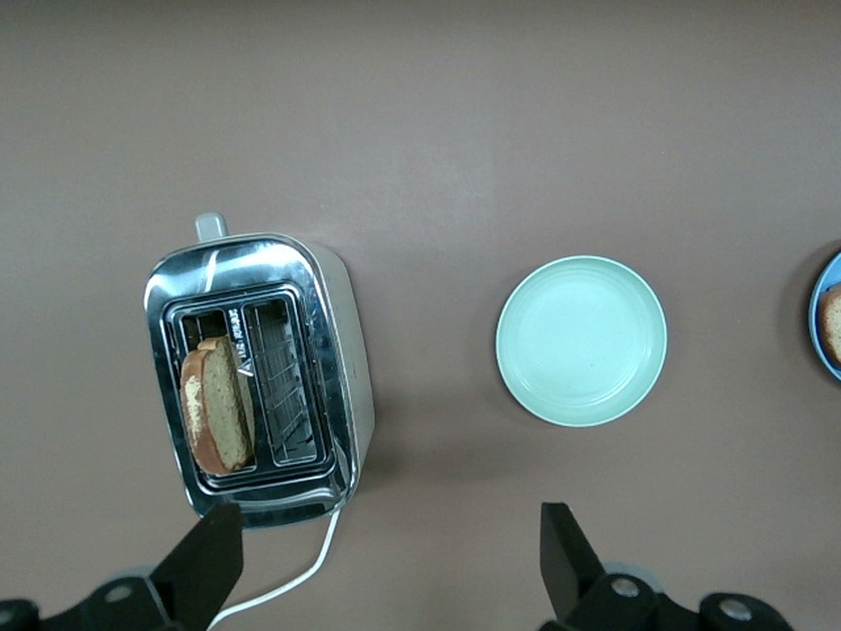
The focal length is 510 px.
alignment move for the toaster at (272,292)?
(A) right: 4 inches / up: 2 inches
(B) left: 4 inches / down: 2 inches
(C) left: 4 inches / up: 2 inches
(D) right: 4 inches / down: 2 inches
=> C
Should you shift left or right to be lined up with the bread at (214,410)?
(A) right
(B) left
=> B
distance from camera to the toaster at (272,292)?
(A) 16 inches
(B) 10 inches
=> A
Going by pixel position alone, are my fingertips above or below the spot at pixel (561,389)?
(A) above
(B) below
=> B
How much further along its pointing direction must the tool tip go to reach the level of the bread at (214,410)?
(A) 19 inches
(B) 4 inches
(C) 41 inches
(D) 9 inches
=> D
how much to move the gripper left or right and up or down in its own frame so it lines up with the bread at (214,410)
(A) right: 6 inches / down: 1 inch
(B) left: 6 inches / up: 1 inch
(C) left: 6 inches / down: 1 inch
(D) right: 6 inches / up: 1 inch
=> C
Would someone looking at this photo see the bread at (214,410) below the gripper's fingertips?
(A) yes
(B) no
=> B
